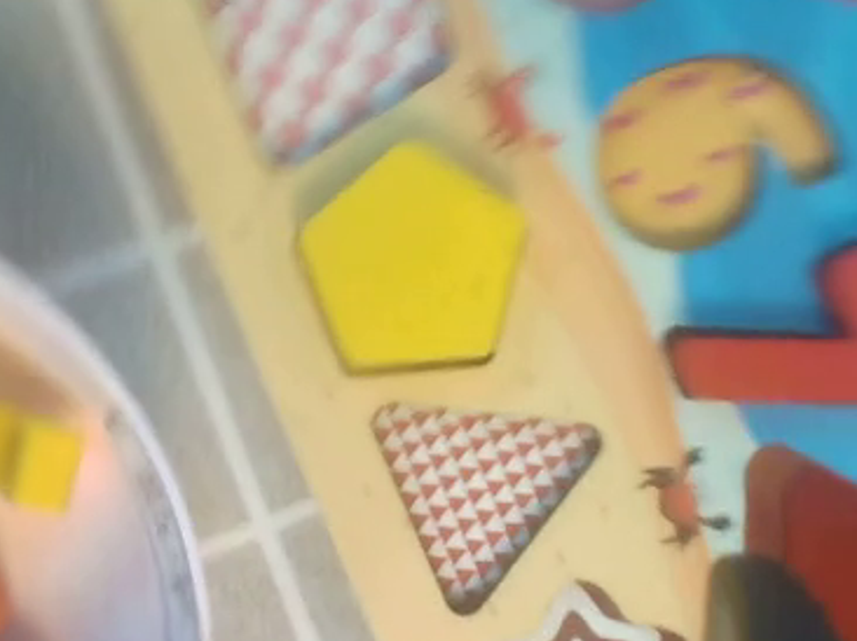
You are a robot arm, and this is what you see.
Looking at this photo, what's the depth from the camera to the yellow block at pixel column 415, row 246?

221 mm

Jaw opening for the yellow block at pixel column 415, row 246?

34 mm

